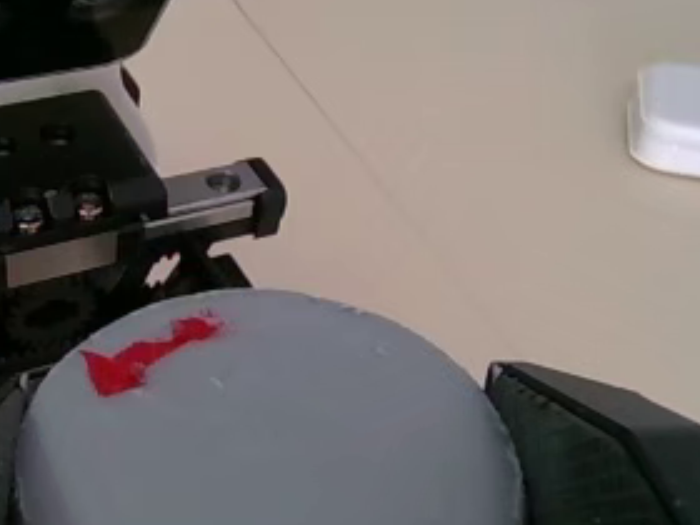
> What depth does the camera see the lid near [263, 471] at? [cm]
About 9.0 centimetres
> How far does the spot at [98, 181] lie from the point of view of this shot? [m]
About 0.158 metres
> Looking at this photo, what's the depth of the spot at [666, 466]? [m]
About 0.077 metres
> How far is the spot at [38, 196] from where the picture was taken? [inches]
About 6.0 inches
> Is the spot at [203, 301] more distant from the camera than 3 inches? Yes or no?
Yes
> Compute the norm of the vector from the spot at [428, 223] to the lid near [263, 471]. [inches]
About 16.8 inches
